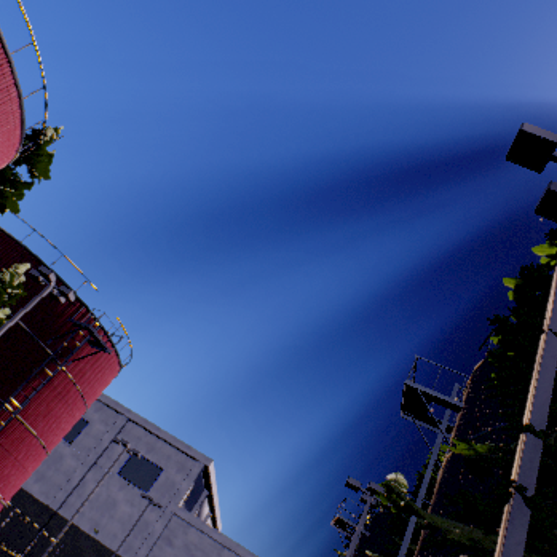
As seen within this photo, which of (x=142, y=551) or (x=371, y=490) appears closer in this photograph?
(x=371, y=490)

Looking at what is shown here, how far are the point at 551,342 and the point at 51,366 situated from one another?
30942 mm

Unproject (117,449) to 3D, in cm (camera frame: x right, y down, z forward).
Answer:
(-1645, 1717, 6127)

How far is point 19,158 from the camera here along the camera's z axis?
28.5 meters

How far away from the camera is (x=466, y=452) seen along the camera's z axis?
8.62 meters

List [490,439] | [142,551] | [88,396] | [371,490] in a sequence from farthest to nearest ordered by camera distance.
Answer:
1. [142,551]
2. [88,396]
3. [371,490]
4. [490,439]

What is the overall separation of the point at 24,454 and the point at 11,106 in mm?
21073

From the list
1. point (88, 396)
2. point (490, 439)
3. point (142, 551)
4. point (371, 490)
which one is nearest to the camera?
point (490, 439)

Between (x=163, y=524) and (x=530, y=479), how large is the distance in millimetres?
57621

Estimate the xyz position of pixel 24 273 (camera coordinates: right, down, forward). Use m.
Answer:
(-13.85, -0.75, 30.96)

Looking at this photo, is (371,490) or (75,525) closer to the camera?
(371,490)

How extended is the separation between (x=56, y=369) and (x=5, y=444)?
4200mm

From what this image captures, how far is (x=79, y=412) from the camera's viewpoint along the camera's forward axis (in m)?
36.4

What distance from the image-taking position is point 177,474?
5994cm

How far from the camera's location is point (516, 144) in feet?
26.0

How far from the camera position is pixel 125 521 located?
57621 millimetres

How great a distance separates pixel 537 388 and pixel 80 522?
60187 millimetres

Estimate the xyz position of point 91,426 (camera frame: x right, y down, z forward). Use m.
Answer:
(-19.60, 15.10, 62.53)

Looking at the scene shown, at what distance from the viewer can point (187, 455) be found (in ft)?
200

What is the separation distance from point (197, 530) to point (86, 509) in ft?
36.3

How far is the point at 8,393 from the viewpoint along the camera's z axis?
30603 mm

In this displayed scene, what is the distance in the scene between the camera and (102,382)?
3712 centimetres

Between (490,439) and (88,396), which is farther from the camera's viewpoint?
(88,396)
